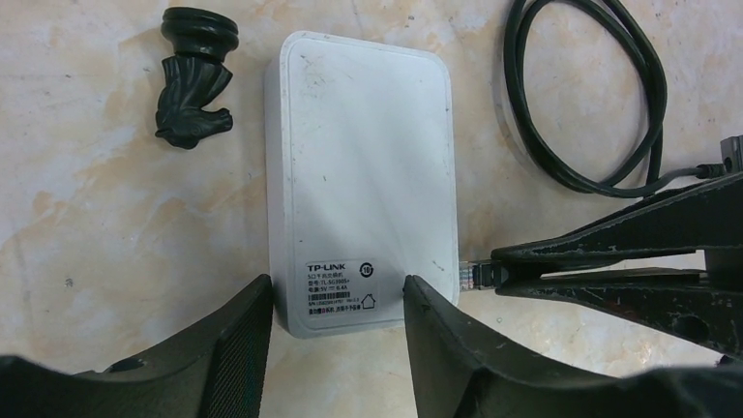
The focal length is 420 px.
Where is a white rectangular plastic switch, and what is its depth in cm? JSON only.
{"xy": [357, 92], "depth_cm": 14.6}
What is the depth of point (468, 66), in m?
0.197
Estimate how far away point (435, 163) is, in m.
0.158
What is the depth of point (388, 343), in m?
0.175
